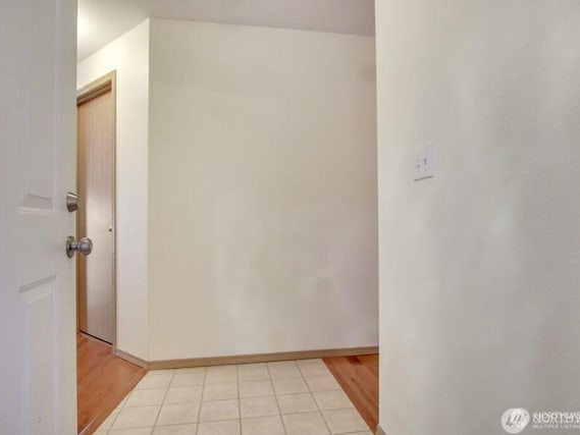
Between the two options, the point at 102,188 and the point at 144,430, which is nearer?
the point at 144,430

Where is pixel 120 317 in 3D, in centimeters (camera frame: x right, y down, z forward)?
(-127, 75, 226)

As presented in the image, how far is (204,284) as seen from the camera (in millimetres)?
2192

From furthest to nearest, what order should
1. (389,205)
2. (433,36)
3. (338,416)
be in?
(338,416) → (389,205) → (433,36)

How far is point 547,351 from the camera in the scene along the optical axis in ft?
2.27

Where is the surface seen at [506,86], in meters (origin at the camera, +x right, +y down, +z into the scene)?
(0.55, -0.34, 0.79)

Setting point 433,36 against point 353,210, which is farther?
point 353,210

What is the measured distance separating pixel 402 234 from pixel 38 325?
3.94 ft

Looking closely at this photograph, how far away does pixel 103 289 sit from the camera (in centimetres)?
253

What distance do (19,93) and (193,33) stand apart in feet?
6.11

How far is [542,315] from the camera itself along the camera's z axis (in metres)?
0.70

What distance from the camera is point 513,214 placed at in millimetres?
769

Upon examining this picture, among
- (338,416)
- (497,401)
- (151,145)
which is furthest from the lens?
(151,145)

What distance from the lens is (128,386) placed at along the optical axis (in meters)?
1.88

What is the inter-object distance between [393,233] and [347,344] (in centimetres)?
141

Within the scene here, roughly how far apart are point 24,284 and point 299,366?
1.91 meters

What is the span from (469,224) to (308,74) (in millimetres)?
1865

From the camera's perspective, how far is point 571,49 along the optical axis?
64cm

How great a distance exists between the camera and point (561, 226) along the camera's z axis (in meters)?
0.66

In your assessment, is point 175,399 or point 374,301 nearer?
point 175,399

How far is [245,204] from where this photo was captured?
7.39 feet

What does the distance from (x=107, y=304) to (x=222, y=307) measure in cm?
107

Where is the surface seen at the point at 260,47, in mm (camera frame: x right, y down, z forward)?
(-223, -1277, 2278)
